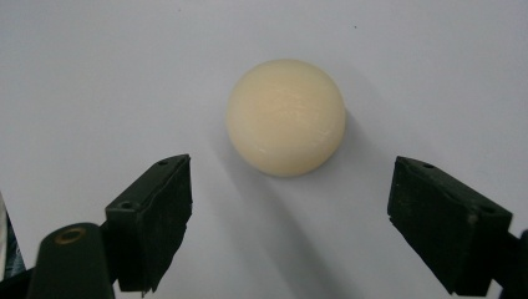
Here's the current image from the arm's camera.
Set the gripper width for the round cream soap: how wide is it? 6.8 centimeters
